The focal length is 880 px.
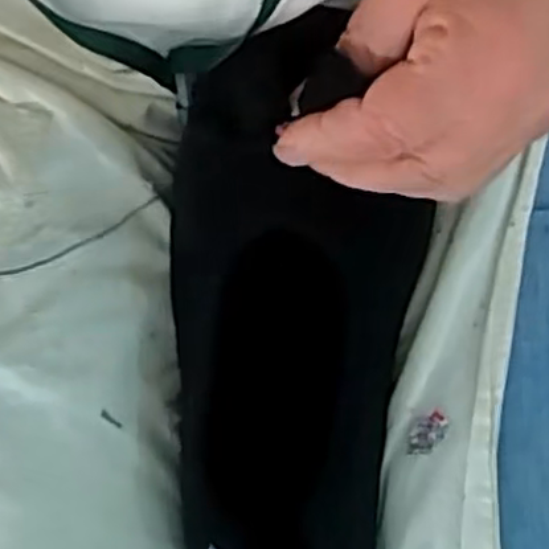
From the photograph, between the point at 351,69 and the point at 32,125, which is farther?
the point at 32,125

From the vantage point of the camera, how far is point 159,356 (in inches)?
14.16

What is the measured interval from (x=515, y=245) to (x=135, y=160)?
0.514ft

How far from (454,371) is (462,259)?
0.144 feet

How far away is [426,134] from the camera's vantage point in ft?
0.891

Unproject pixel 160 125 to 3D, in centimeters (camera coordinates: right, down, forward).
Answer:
(-4.9, -6.4, 38.2)

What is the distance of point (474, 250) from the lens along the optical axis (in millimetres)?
344

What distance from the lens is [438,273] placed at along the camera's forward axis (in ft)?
1.142

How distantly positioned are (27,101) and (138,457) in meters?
0.148

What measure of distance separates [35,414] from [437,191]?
0.170m

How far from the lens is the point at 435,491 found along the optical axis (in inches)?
12.84

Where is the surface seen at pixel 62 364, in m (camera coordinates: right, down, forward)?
(-0.081, 0.034, 0.338)

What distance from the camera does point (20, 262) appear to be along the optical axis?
0.348 metres

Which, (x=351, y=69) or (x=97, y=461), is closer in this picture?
(x=351, y=69)

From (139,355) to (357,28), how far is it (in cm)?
15.1

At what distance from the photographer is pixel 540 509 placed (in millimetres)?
320

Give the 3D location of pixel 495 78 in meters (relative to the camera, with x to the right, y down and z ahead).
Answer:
(0.064, -0.056, 0.257)

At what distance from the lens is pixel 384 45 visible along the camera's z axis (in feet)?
0.949

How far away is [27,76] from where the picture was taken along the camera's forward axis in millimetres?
357

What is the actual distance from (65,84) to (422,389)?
0.187 m
